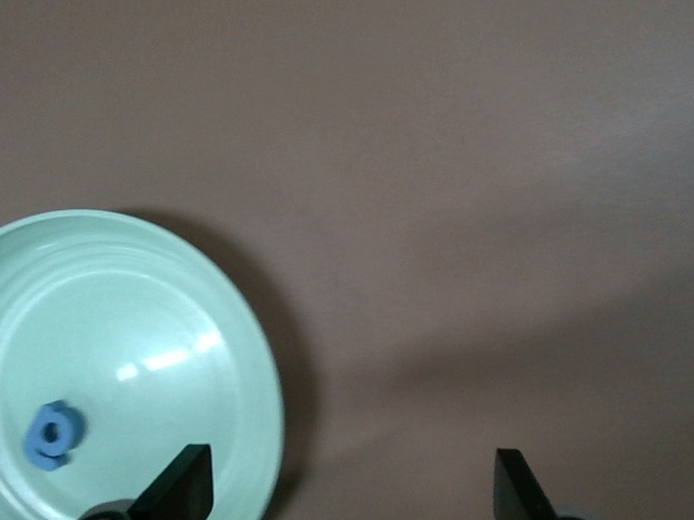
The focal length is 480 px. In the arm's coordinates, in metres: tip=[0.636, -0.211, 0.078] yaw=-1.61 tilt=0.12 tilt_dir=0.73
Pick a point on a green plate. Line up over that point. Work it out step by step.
Green plate: pixel (112, 318)
Going straight down, the gripper lands at: (377, 410)
Error right in the image ≈ -0.139 m
Error up in the image ≈ 0.050 m
Image right, in the arm's axes = (cos(yaw), sin(yaw)) = (cos(-1.61), sin(-1.61)) = (-0.039, -0.999)
Image up, in the arm's axes = (-sin(yaw), cos(yaw)) = (0.999, -0.039)
Move = error right × image right + error up × image up = -0.139 × (-0.039, -0.999) + 0.050 × (0.999, -0.039) = (0.055, 0.137) m
Target = tip + move = (0.636, -0.211) + (0.055, 0.137) = (0.691, -0.074) m
Length of the move = √(0.055² + 0.137²) = 0.148 m
Lined up before moving (within 0.02 m)? 0.148 ≥ 0.02, so no
